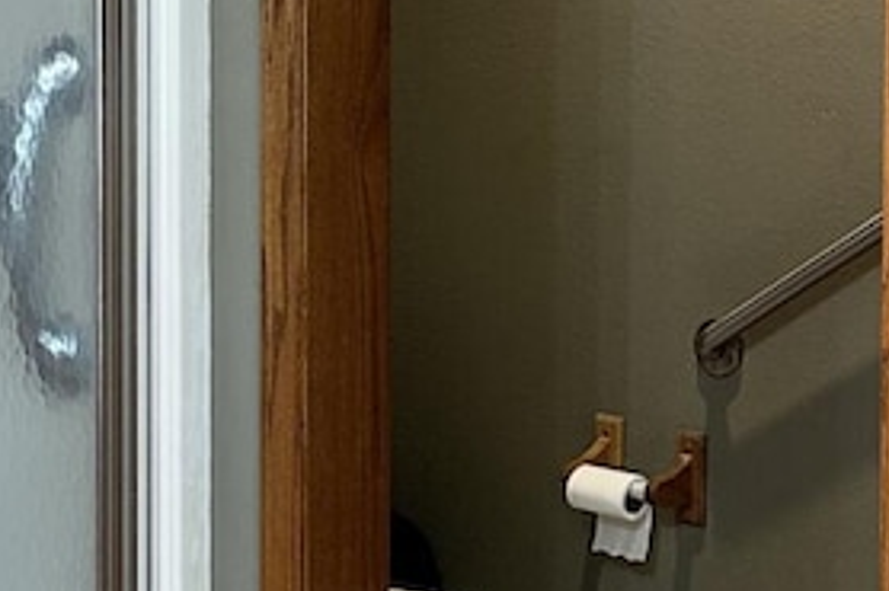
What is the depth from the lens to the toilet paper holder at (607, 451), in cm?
371.5
